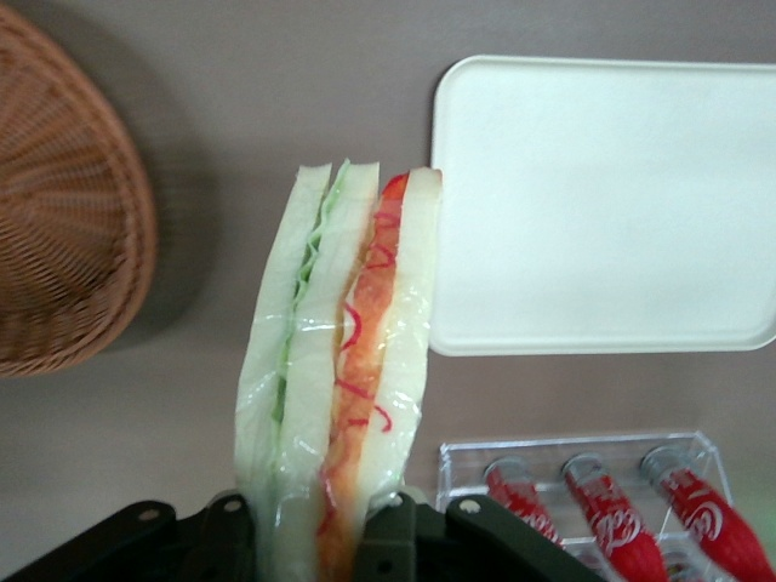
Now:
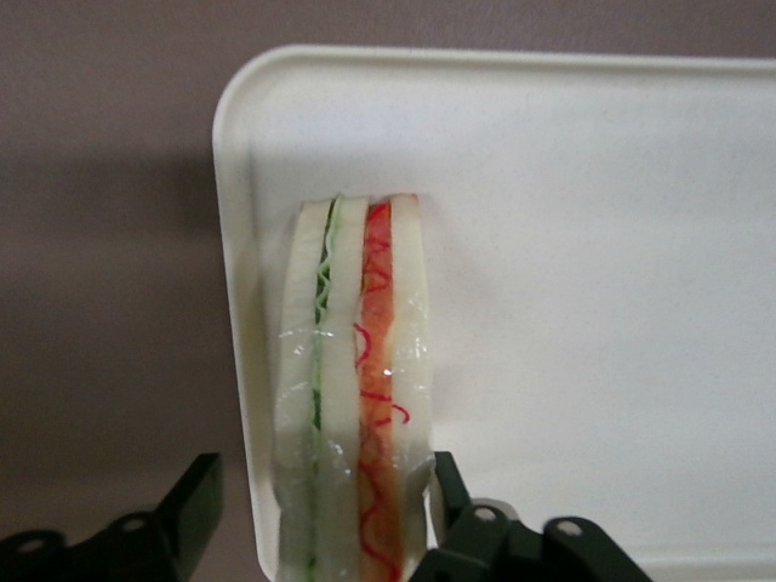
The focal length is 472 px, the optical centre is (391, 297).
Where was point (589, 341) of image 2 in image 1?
[603, 208]
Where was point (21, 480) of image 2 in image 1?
hidden
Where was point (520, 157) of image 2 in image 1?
[574, 110]
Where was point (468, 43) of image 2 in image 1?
[554, 54]
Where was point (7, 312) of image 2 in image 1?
hidden
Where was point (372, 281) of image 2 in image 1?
moved
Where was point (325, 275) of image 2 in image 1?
moved
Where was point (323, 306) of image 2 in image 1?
moved
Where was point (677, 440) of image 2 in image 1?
[647, 267]
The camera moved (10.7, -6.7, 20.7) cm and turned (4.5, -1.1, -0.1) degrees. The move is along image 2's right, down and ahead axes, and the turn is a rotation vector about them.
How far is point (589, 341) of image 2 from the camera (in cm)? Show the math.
Same point in image 1: (603, 208)
Lens distortion: small
Without the rotation = (603, 208) rotated by (-4.5, 1.1, 0.1) degrees = (612, 246)
Disparity in y = 246 − 341 = -95 px
Pixels from centre = 246 − 297 = -51 px
Depth = (focal length × move down − pixels from centre × move ahead) ÷ disparity = (472 × (-6.7) − (-51) × 20.7) ÷ (-95) = (-3162.4 − (-1055.7)) ÷ (-95) = -2106.7 ÷ (-95) = 22.2 cm
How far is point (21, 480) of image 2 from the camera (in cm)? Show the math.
Same point in image 1: hidden, so can't triangulate
Depth by eye ≈ 23.4 cm
